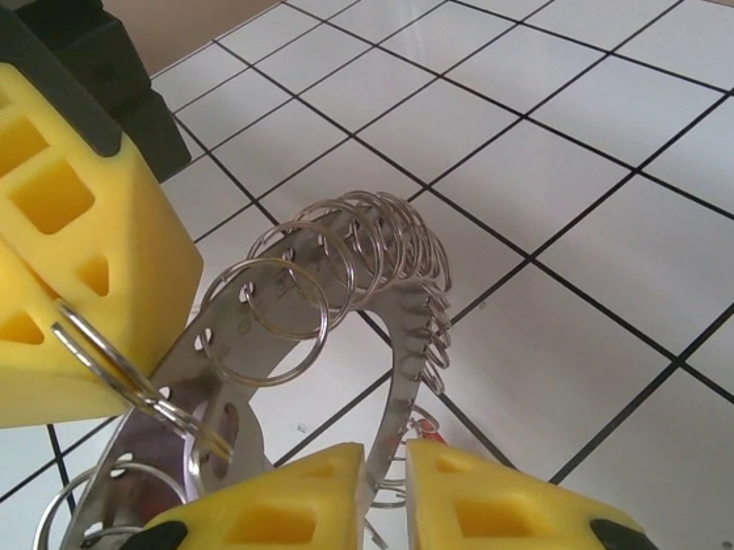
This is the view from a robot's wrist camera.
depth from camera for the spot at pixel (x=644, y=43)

41.8 cm

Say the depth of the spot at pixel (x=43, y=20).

12.6 cm

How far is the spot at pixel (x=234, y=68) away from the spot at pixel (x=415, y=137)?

26.6 cm

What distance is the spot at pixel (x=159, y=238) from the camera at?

9.1 cm

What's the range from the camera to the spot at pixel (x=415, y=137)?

42.0 cm

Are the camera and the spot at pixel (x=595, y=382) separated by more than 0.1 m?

yes

